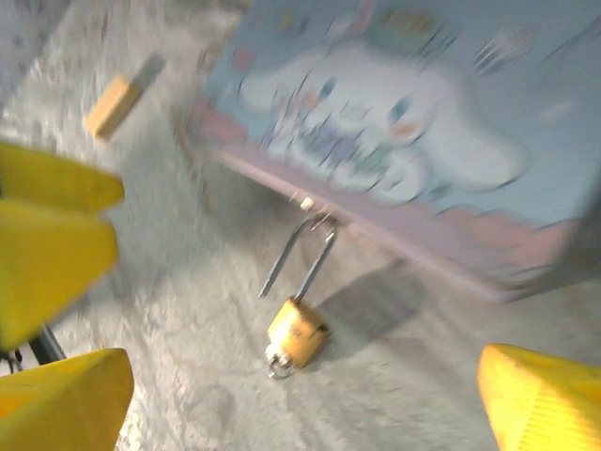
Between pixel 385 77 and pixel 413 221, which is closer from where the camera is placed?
pixel 413 221

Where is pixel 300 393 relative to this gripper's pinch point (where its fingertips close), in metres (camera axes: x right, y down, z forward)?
(-0.002, 0.057, 0.108)

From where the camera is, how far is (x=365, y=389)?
0.613ft

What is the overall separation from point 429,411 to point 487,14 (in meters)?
0.169

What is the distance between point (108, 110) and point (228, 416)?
0.290 m

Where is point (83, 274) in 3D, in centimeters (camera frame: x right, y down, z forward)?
(-6.6, 1.5, 11.0)

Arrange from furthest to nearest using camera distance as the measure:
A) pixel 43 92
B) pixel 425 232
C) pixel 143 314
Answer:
pixel 43 92 > pixel 143 314 > pixel 425 232

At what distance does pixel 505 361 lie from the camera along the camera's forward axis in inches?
3.24

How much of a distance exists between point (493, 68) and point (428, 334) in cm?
12.1

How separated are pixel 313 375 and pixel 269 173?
0.115 m

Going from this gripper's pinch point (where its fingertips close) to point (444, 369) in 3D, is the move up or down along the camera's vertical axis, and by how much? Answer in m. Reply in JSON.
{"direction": "down", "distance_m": 0.033}

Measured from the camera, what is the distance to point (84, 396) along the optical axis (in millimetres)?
76

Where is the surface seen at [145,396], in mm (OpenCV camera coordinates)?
(-107, 117, 249)

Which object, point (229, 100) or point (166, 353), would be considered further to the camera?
point (166, 353)

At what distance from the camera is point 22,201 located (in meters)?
0.185

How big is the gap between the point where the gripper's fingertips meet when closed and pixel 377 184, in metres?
0.070

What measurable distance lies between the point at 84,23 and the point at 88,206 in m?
0.374

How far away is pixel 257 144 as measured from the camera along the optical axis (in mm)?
165

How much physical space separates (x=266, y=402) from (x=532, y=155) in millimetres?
181

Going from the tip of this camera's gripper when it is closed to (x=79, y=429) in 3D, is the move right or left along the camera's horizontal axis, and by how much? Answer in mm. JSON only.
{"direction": "left", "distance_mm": 46}

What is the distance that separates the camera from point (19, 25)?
0.485 metres

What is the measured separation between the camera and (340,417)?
0.619ft

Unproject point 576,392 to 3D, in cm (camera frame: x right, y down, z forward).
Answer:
(5.0, 3.0, 6.7)

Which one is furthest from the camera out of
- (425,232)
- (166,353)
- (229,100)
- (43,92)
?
(43,92)

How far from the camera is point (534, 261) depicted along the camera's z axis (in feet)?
0.345

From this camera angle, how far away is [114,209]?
320 mm

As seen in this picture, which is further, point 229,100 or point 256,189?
point 256,189
